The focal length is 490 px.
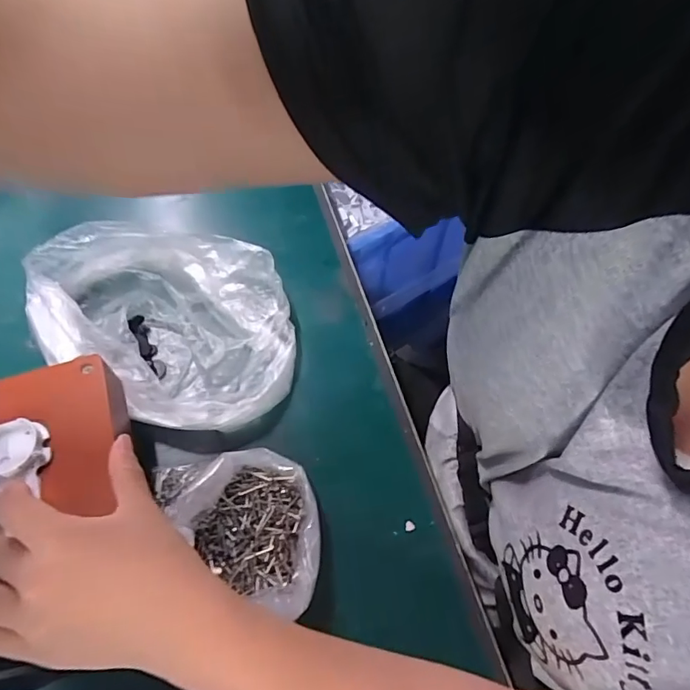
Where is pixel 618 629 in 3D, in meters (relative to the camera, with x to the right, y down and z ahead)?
(0.118, 0.122, 0.209)

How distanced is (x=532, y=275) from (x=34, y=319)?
0.370 m

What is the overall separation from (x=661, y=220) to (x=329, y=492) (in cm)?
26.5

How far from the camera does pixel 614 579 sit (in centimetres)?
21.5

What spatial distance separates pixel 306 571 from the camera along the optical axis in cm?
30.9

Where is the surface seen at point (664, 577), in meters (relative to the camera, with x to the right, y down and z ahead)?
(0.130, 0.095, 0.198)

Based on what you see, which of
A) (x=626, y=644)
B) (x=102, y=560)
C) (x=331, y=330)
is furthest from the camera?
(x=331, y=330)

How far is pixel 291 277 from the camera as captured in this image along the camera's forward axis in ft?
1.478

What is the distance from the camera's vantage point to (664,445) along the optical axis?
0.190 meters

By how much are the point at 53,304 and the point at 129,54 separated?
26.0cm

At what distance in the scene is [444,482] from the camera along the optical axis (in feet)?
1.300

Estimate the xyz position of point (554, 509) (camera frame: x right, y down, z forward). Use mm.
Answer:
(109, 86, 254)

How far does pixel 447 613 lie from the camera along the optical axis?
1.020 feet

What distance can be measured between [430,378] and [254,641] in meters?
0.388

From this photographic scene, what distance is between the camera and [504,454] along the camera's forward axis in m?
0.308

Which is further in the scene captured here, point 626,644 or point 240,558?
point 240,558

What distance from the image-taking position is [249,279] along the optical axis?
0.421 metres

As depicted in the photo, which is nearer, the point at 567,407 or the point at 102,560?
the point at 102,560

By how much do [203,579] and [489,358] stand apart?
0.189 m

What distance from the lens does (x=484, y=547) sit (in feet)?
1.193

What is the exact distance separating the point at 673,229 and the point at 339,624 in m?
0.280

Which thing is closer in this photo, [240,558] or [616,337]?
[616,337]

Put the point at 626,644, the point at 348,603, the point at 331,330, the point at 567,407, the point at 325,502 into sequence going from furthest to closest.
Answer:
the point at 331,330 > the point at 325,502 > the point at 348,603 > the point at 567,407 > the point at 626,644
